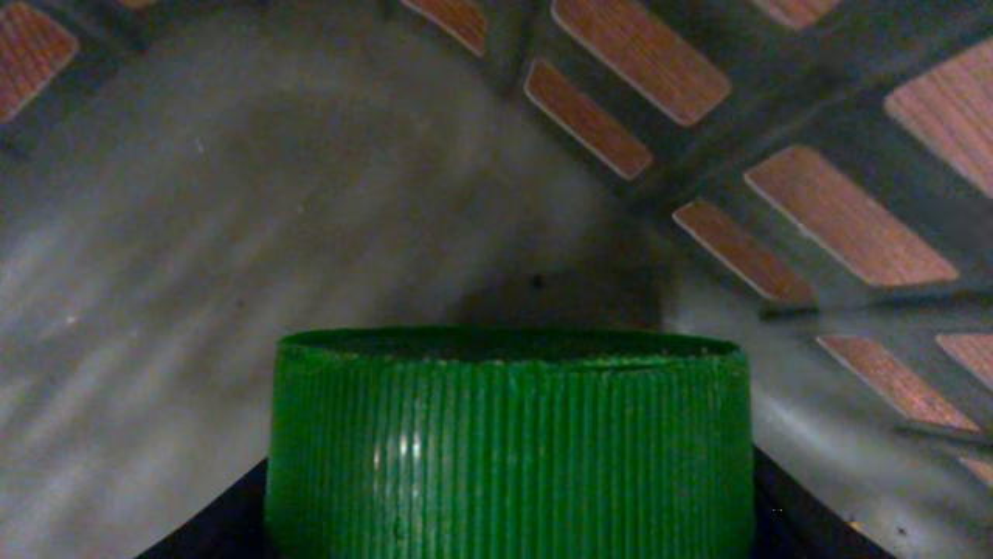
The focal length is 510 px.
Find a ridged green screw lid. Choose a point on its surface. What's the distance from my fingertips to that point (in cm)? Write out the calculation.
Where the fingertips would meet: at (492, 458), depth ≈ 9.5 cm
Ridged green screw lid: at (477, 443), depth ≈ 5.3 cm
Forward = object depth − fingertip depth = 5.3 − 9.5 = -4.2 cm
Right of the fingertips ≈ -0.1 cm
Down from the fingertips ≈ -1.7 cm
Distance = √(forward² + right² + down²) = √((-4.2)² + (-0.1)² + (-1.7)²) = 4.5 cm
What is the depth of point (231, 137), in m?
0.11
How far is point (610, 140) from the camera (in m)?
0.09
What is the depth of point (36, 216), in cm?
10.0
